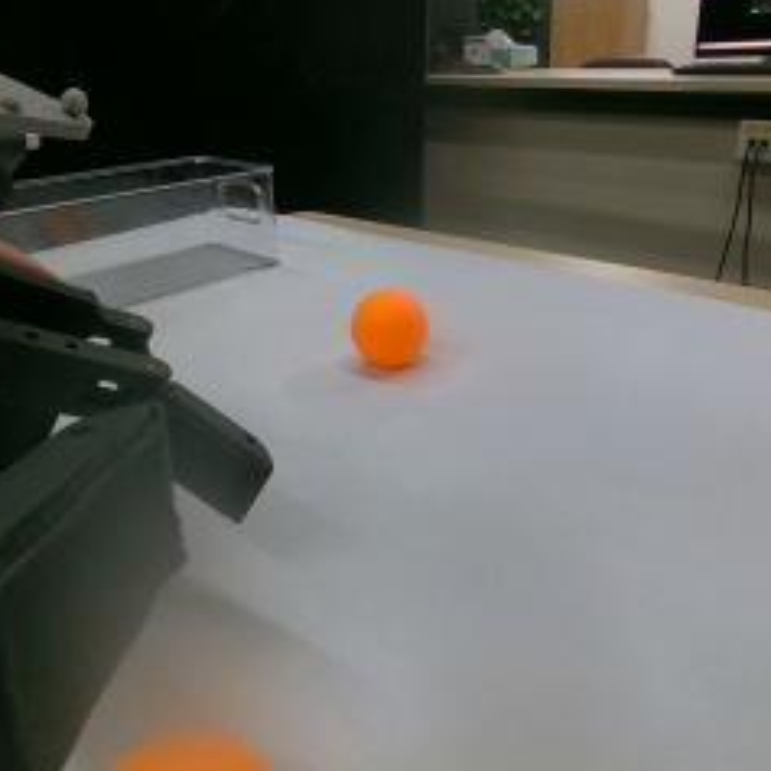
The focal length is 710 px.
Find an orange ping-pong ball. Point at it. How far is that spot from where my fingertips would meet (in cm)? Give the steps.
Where the fingertips would meet: pixel (497, 421), depth ~ 11.2 cm
Orange ping-pong ball: pixel (392, 317), depth ~ 34.9 cm
Ahead = object depth - fingertip depth = 34.9 - 11.2 = 23.7 cm
Right of the fingertips ~ -3.3 cm
Down from the fingertips ~ -3.7 cm
Straight-line distance = sqrt(ahead**2 + right**2 + down**2) = sqrt(23.7**2 + (-3.3)**2 + (-3.7)**2) = 24.2 cm
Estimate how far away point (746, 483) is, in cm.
26.4
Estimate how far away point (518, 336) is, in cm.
40.0
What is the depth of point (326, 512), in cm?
25.5
